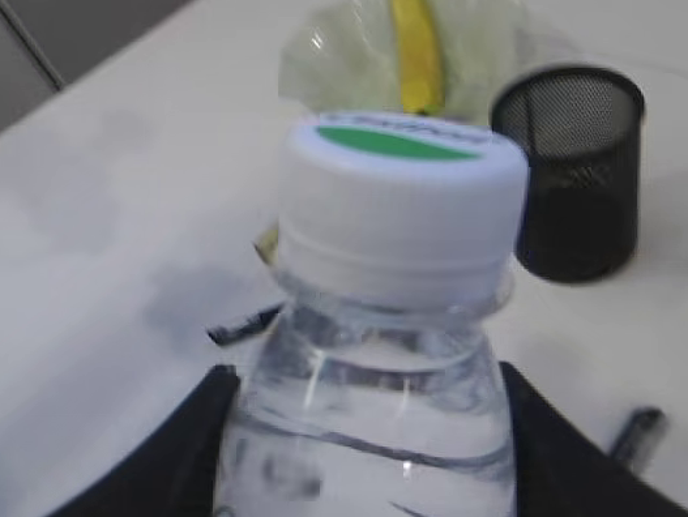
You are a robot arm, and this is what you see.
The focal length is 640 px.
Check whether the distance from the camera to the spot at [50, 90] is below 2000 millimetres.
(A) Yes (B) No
(A)
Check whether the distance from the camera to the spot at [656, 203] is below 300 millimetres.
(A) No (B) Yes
(A)
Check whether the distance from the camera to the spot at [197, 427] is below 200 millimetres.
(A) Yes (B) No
(A)
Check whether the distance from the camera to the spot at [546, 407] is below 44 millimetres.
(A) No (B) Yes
(A)
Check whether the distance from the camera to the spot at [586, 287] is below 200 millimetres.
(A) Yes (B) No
(B)
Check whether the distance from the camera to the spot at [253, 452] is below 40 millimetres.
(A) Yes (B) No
(B)
